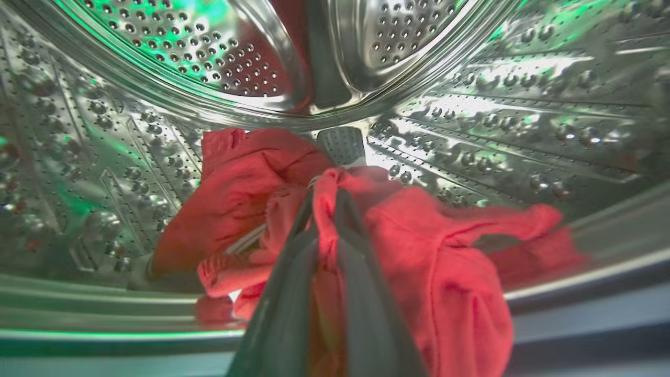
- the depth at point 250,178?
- approximately 235 millimeters
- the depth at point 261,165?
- approximately 243 millimeters
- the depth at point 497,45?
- approximately 307 millimeters
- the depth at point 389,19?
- approximately 330 millimeters
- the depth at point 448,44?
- approximately 345 millimeters
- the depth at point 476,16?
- approximately 316 millimeters
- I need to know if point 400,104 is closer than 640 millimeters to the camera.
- yes
